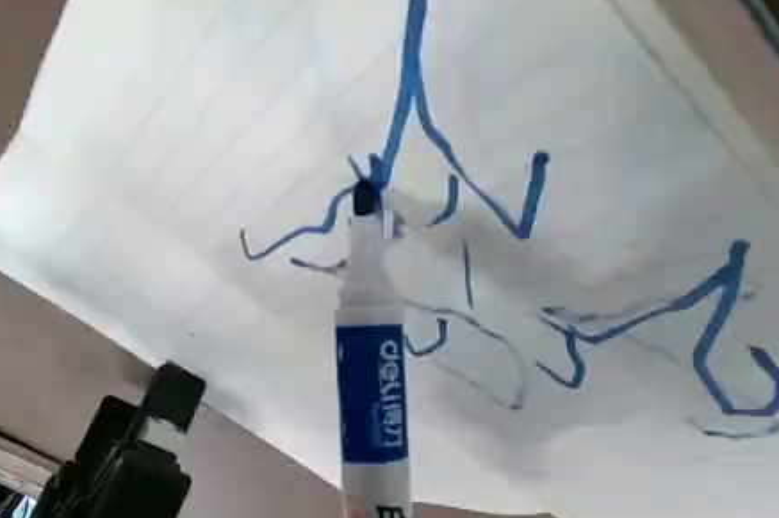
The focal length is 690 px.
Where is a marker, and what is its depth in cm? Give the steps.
Location: (369, 315)
Edge pixels: (343, 480), (409, 477)
Span in pixels = √((409 − 343)² + (480 − 477)²) = 66 px
Actual span ≈ 1.3 cm
Depth = focal length × actual span ÷ span in pixels = 690 × 1.3 ÷ 66 = 13.6 cm
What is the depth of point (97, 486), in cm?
26.4
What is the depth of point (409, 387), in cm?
21.6
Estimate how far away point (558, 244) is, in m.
0.137
